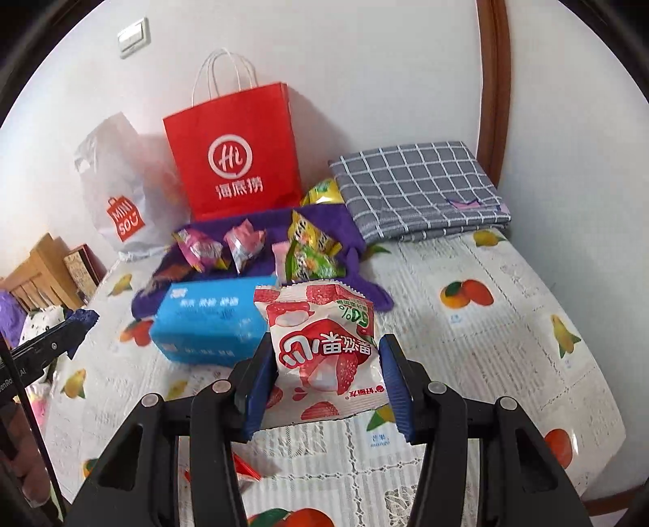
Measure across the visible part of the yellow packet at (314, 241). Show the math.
Real span ≈ 8.0 cm
Opposite edges: (291, 224), (334, 255)
Span in the image = √((334 − 291)² + (255 − 224)²) = 53 px
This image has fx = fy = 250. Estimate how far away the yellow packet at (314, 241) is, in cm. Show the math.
Distance from the camera = focal length × real span ÷ span in the image = 250 × 8.0 ÷ 53 = 37.7 cm
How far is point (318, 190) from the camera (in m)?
0.466
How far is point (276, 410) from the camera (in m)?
0.090
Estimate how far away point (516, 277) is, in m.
0.305
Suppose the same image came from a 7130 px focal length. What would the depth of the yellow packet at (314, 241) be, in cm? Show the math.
Distance from the camera = focal length × real span ÷ span in the image = 7130 × 8.0 ÷ 53 = 1076.2 cm
